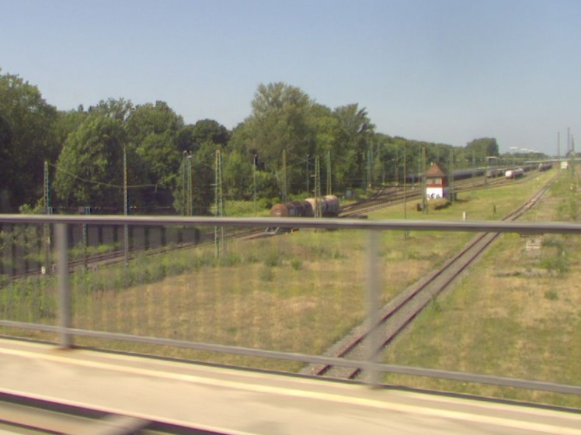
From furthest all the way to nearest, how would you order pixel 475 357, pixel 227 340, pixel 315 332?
pixel 315 332 → pixel 227 340 → pixel 475 357

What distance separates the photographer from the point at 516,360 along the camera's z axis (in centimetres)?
4077

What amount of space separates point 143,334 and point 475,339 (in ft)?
60.4

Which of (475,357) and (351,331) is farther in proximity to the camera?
(351,331)

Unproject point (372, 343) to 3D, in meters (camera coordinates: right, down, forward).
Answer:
(4.41, 6.96, 46.61)

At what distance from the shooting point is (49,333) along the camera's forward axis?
44954mm

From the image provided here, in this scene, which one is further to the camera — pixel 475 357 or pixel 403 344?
pixel 403 344

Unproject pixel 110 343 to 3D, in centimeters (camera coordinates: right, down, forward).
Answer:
(-1017, 695, 4237)

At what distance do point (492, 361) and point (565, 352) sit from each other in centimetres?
521

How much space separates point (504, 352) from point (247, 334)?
13.4m

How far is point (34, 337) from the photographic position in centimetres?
4361

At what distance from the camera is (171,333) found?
150 feet

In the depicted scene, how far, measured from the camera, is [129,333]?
4562 centimetres

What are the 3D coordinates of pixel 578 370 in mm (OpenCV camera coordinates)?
(13086, 6885, 40235)

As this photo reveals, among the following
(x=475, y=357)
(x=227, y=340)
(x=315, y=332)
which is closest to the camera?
(x=475, y=357)

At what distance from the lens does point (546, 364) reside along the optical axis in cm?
4114

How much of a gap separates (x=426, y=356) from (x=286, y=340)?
7.54 metres

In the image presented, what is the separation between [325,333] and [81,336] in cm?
1454

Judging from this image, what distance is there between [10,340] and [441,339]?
79.8ft

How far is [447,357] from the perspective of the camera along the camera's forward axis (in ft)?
135

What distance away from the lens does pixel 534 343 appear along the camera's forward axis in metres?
45.3

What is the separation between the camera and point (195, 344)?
1688 inches
